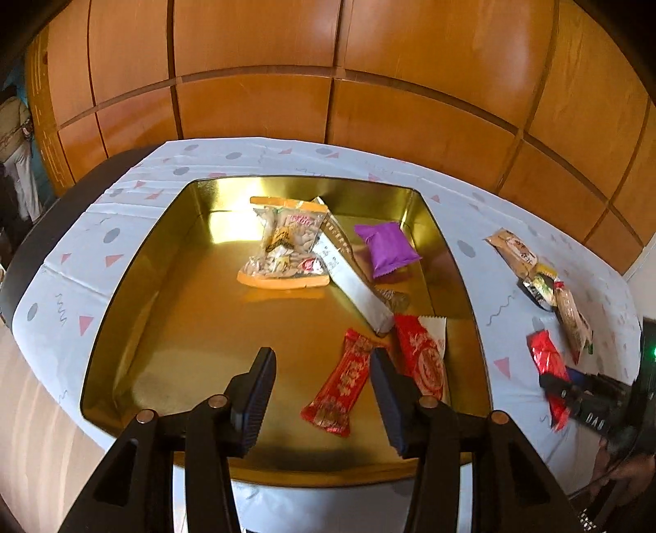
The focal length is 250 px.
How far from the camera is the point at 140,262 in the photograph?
0.606ft

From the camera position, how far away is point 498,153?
0.37 m

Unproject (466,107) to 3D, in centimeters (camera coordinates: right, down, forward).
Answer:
(27.1, -33.7, 32.6)

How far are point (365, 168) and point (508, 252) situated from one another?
0.858 ft

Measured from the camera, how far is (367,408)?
171 millimetres

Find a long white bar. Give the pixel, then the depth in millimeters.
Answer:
(353,279), 216 millimeters

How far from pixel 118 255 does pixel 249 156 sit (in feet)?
0.91

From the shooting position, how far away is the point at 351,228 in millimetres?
285

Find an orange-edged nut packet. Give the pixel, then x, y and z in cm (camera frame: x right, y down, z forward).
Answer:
[287, 242], at (-3.1, -3.9, 22.3)

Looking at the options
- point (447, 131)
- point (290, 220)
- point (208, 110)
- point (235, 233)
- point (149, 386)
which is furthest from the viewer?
point (208, 110)

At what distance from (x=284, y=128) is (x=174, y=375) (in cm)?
49.4

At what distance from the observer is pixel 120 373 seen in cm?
15.1

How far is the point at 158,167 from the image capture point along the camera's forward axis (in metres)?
0.37

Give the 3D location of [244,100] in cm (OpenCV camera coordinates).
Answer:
(-16.5, -39.3, 40.7)

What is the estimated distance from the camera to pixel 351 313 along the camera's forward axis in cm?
22.0

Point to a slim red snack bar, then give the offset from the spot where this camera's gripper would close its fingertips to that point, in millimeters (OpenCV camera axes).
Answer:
[340,386], offset (13, 33, 33)

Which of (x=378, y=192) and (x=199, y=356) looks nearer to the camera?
(x=199, y=356)

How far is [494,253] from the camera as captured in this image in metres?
0.29

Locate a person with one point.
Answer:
(17,152)

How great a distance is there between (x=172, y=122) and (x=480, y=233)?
2.318ft

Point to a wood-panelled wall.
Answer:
(328,62)

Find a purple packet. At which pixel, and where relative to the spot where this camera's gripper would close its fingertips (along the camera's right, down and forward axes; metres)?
(388, 248), offset (0.064, -0.071, 0.107)

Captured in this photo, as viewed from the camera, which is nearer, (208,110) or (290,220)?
(290,220)
